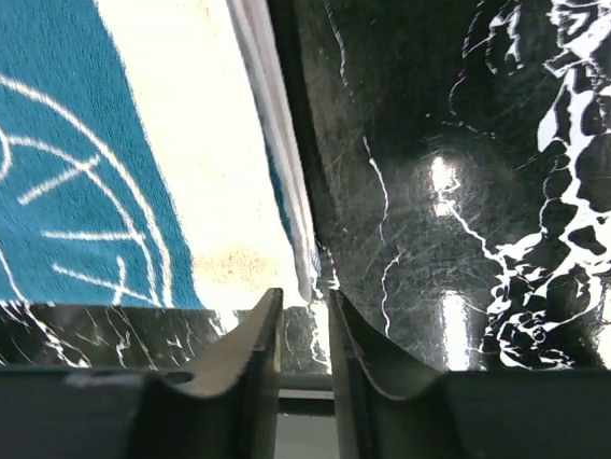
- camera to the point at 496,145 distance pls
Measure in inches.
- Approximately 6.7 inches.
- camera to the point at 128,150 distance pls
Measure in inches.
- Approximately 7.1 inches.
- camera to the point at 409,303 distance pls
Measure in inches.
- Approximately 8.7 inches.
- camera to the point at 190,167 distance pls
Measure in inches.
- Approximately 7.0 inches.
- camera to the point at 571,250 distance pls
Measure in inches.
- Approximately 7.2 inches.
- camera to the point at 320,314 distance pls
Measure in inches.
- Approximately 9.4 inches.
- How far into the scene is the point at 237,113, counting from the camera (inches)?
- Approximately 6.4 inches.
